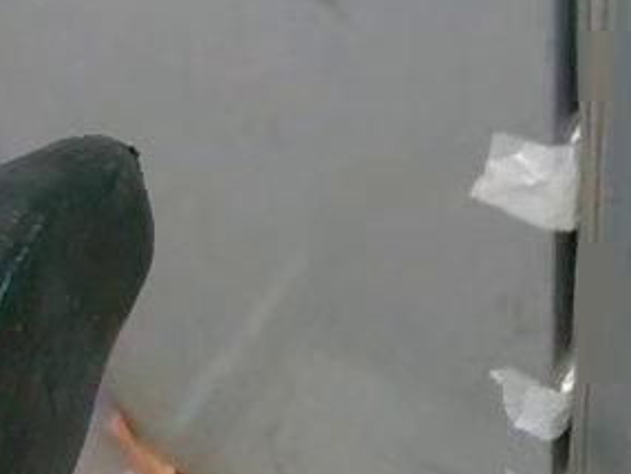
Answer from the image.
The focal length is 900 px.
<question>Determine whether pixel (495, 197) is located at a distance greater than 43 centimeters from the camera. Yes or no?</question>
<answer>no</answer>
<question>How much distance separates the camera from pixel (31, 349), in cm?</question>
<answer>~7 centimeters</answer>
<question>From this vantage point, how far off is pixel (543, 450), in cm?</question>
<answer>~41 centimeters</answer>
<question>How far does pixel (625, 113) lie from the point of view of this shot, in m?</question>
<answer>~0.26 meters</answer>
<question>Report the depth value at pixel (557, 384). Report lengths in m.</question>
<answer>~0.37 meters</answer>
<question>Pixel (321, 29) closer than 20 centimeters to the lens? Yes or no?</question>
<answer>no</answer>
